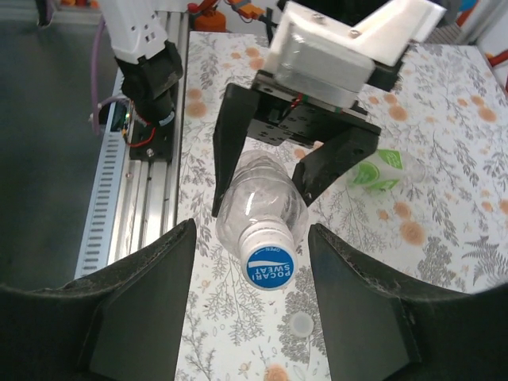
The jaws are nearer to one of the plain bottle at [259, 199] and the blue cap at [270, 264], namely the blue cap.
To be in line with the white cap at [300, 322], the fingertips should slide 63 mm to the right.
To center on the green-label bottle at [380, 168], the arm must translate right.
The white cap at [300, 322] lies ahead of the gripper tips, along the gripper axis, by 54 mm.
